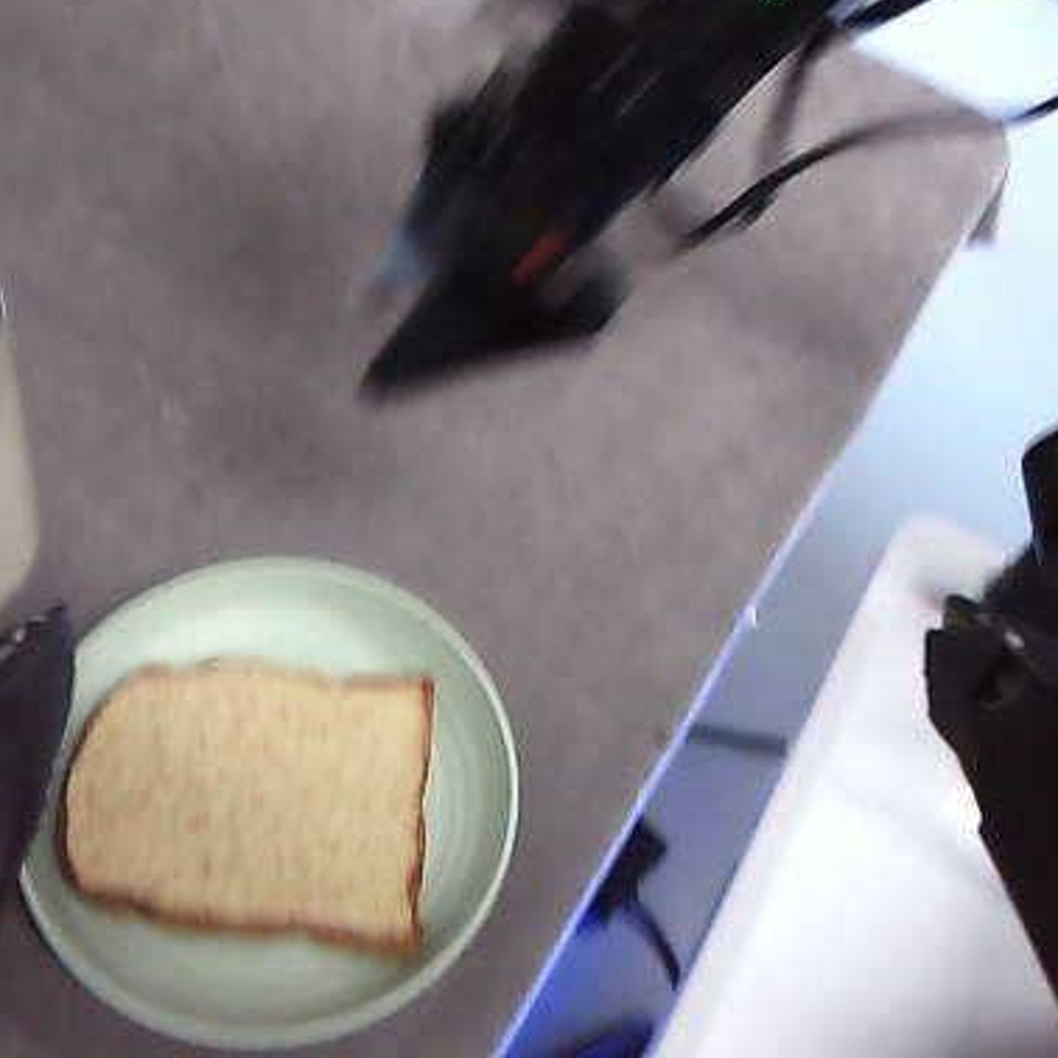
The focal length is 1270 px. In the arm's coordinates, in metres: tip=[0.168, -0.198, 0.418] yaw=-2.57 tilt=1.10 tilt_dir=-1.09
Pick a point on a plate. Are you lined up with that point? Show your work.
Plate: at (474, 720)
Where the gripper would land if lowered straight down: below the image
Gap right in the image: about 0.047 m
Gap up in the image: about 0.197 m
Image right, in the arm's axes = (cos(yaw), sin(yaw)) = (cos(-2.57), sin(-2.57)) = (-0.841, -0.541)
Image up, in the arm's axes = (-sin(yaw), cos(yaw)) = (0.541, -0.841)
Move = gap right * image right + gap up * image up = 0.047 * (-0.841, -0.541) + 0.197 * (0.541, -0.841) = (0.067, -0.191) m
Target = tip + move = (0.168, -0.198) + (0.067, -0.191) = (0.235, -0.389) m
Length of the move = sqrt(0.067^2 + (-0.191)^2) = 0.202 m
Lined up (within 0.02 m)? 0.202 >= 0.02, so no
